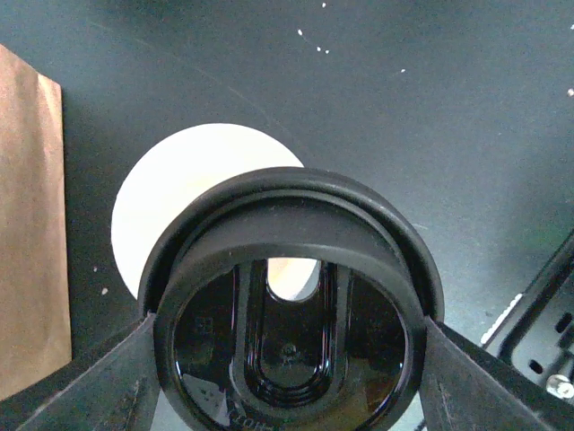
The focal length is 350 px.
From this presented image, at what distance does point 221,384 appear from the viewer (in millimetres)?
89

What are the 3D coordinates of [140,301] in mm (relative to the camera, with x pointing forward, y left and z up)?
(96, 40, -23)

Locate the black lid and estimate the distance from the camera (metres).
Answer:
(359, 296), 0.085 metres

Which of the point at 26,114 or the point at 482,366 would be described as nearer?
the point at 482,366

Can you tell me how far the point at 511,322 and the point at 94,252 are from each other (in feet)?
0.982

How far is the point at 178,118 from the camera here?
0.270 metres

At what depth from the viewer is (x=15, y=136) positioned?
223 mm

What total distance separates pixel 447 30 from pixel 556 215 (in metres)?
0.161

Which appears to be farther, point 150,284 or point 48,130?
point 48,130

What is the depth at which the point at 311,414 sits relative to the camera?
8.9 cm

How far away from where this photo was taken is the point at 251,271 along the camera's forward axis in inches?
3.33

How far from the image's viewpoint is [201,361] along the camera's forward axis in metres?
0.088

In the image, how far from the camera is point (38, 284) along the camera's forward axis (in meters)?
0.227

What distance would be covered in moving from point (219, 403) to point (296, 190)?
0.191ft

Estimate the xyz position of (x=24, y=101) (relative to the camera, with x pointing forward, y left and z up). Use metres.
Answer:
(0.237, 0.179, 0.079)

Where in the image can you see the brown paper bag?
[31, 242]

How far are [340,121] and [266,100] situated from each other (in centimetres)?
5.9

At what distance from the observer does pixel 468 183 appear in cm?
25.5

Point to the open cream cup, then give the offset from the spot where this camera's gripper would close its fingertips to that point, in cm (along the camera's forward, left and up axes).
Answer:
(184, 189), offset (5.3, 4.4, 4.5)

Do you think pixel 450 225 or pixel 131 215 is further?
pixel 450 225

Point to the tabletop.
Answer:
(466, 108)
